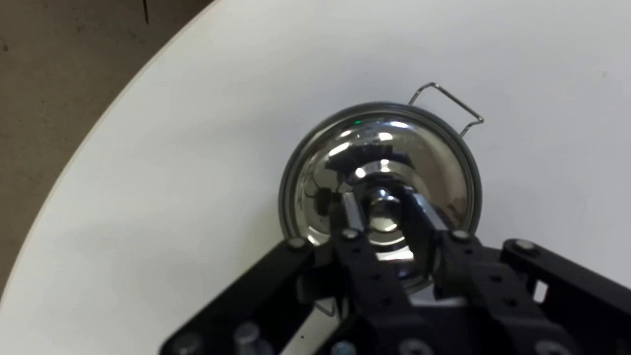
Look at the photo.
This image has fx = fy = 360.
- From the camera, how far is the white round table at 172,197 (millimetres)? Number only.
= 226
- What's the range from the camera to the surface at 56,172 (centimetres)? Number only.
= 102.9
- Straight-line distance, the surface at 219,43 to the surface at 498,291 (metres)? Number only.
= 0.190
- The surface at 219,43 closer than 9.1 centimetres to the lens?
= No.
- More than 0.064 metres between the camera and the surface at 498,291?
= Yes.
